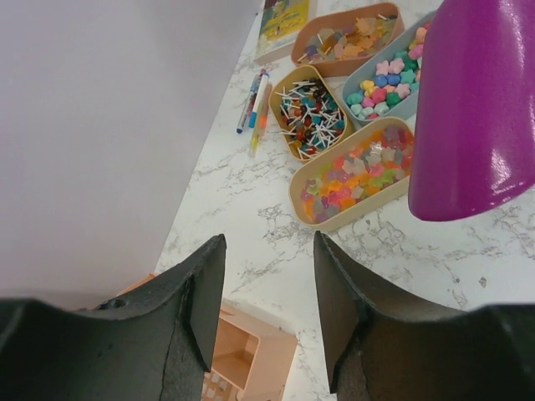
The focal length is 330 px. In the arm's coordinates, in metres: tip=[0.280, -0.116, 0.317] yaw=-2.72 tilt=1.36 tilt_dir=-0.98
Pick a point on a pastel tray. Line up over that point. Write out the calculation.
Pastel tray: pixel (309, 170)
Spot straight below the gripper: (434, 306)
Offset right in the image ≈ -0.131 m
Offset up in the image ≈ 0.204 m
Image right, in the arm's axes = (cos(yaw), sin(yaw)) = (cos(-2.72), sin(-2.72)) = (-0.912, -0.409)
Image up, in the arm's axes = (-sin(yaw), cos(yaw)) = (0.409, -0.912)
Move = offset right × image right + offset up × image up = -0.131 × (-0.912, -0.409) + 0.204 × (0.409, -0.912) = (0.203, -0.132) m
Target = tip + move = (0.280, -0.116) + (0.203, -0.132) = (0.483, -0.248) m
Length of the move = √(0.203² + (-0.132)²) = 0.242 m
Lined up before moving (within 0.02 m)? 0.242 ≥ 0.02, so no
